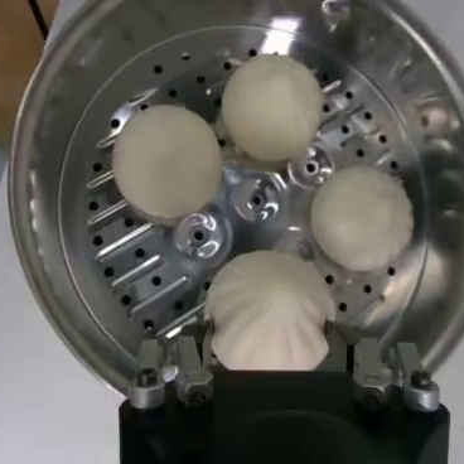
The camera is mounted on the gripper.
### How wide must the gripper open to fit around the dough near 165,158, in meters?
0.072 m.

